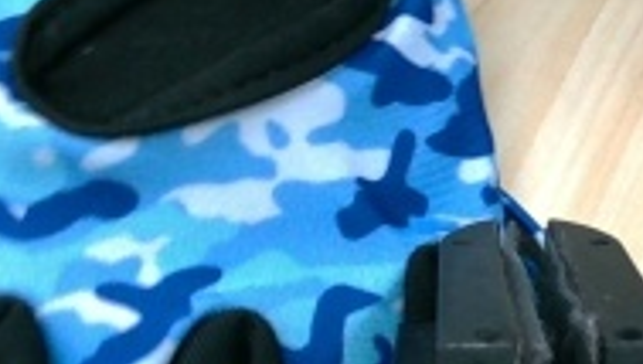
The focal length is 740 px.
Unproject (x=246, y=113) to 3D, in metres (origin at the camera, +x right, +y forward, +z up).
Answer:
(-0.010, 0.110, 0.010)

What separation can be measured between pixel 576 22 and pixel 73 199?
0.335 ft

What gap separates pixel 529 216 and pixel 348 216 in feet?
0.14

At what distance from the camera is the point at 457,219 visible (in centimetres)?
9.4

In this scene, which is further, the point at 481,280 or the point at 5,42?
the point at 5,42

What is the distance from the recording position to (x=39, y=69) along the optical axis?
112mm

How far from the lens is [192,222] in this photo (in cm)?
10.3

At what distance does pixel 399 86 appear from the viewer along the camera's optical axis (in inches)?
4.50

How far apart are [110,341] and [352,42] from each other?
2.15 inches

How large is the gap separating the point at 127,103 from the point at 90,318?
31 millimetres

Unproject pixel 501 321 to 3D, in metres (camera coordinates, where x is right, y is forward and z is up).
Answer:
(0.018, 0.071, -0.014)

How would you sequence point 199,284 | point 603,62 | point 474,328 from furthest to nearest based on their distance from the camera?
1. point 603,62
2. point 199,284
3. point 474,328

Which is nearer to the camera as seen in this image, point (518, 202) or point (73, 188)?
point (73, 188)

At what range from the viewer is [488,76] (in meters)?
0.14

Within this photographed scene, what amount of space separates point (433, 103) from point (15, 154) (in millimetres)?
57

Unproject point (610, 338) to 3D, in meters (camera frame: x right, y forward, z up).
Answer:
(0.028, 0.067, -0.015)

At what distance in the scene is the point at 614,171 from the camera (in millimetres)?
130

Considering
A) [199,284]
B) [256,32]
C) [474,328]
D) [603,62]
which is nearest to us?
[474,328]

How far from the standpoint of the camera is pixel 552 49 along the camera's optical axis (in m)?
0.14

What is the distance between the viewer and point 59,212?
0.335 feet

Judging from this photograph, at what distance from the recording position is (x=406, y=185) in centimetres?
9.8

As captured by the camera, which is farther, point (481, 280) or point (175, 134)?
point (175, 134)

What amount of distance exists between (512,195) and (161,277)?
0.201ft
